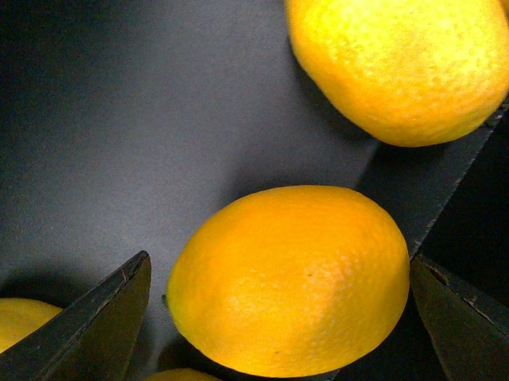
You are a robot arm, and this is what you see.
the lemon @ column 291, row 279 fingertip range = 1.4 cm
